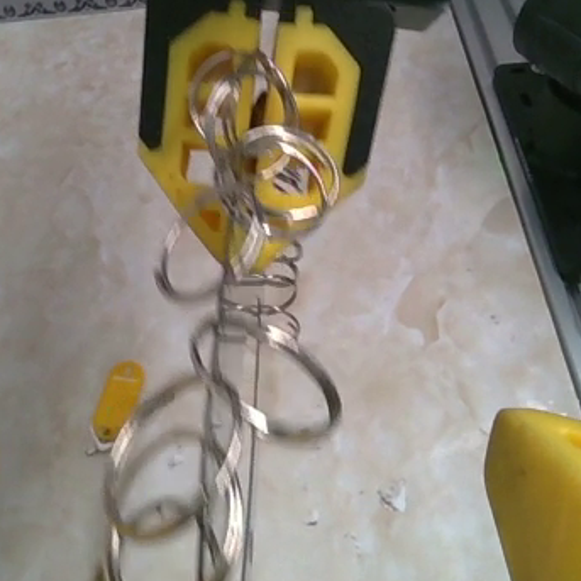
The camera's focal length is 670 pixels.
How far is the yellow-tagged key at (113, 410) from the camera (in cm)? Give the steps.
Actual size ≈ 4.9 cm
Endpoints: (100, 443), (134, 363)
Apparent size = √((134 - 100)² + (443 - 363)²) = 87 px
Distance = focal length × actual size / apparent size = 670 × 4.9 / 87 = 37.7 cm
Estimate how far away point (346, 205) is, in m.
0.459
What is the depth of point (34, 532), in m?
0.342
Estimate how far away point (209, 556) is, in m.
0.322
